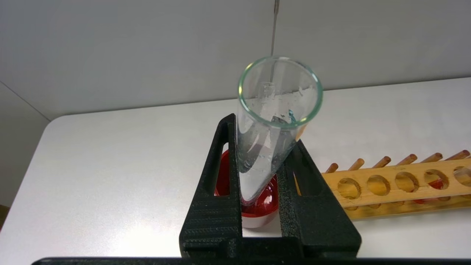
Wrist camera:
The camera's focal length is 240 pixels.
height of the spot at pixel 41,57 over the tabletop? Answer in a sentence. It's 12.8 centimetres up.
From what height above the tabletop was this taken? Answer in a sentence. It's 33.1 centimetres up.
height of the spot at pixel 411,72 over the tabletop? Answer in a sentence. It's 2.1 centimetres up.
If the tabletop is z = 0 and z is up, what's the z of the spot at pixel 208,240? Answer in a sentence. Its height is 25.7 centimetres.
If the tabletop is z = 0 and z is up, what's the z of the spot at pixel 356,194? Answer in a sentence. It's 8.6 centimetres up.
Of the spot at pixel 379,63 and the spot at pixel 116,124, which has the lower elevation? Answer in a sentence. It's the spot at pixel 116,124.
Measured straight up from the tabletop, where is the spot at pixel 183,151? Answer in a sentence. It's 0.0 centimetres up.
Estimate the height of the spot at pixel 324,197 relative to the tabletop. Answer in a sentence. Its height is 25.0 centimetres.
